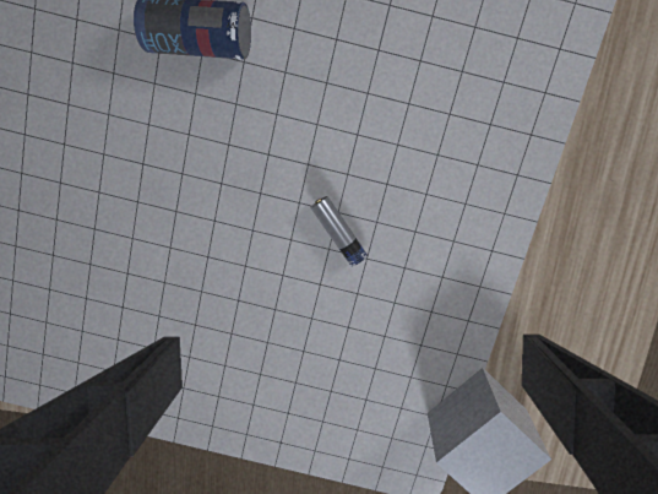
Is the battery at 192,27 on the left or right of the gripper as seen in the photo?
The battery at 192,27 is positioned to the gripper's left.
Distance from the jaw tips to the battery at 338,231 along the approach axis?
To be level with the battery at 338,231, the gripper must still advance 0.182 m.
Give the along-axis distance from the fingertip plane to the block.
The approach depth from the fingertips to the block is about 0.159 m.
